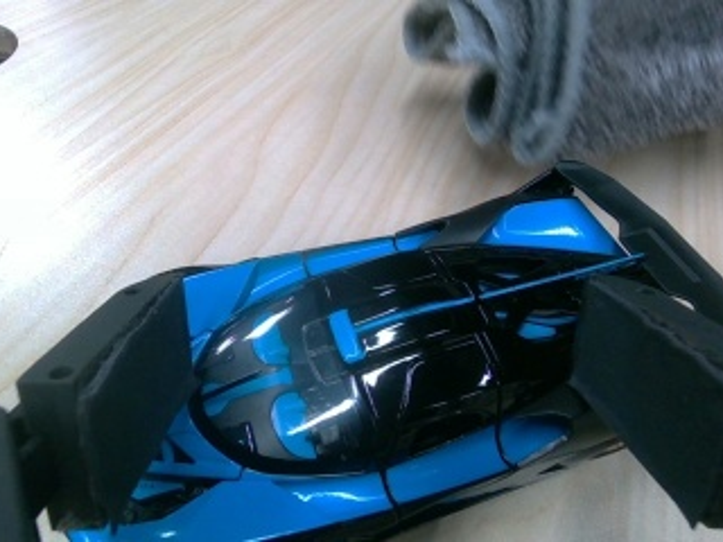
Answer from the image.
Say how far the surface at (x=401, y=41) is from the surface at (x=647, y=175).
Options: 12.6 cm | 7.0 cm
12.6 cm
Depth check: is the surface at (x=335, y=421) in front of the surface at (x=647, y=175) from the camera's point of view?
Options: Yes | No
Yes
Work out which of the surface at (x=520, y=497) and the surface at (x=649, y=430) is closer to the camera.
Options: the surface at (x=649, y=430) | the surface at (x=520, y=497)
the surface at (x=649, y=430)
How far from the camera would you say the surface at (x=532, y=351) is?
Options: 10.5 cm | 19.7 cm | 37.0 cm
10.5 cm
Quick one: the surface at (x=638, y=141) nearer the lens than the surface at (x=401, y=41)?
Options: Yes | No
Yes
Could you tell me how far apart the surface at (x=520, y=497) and the surface at (x=335, y=421) really are?
Options: 3.3 cm | 5.2 cm
5.2 cm
how far apart the surface at (x=638, y=141) and the surface at (x=532, y=351)
Options: 6.4 cm | 18.8 cm | 11.0 cm
11.0 cm
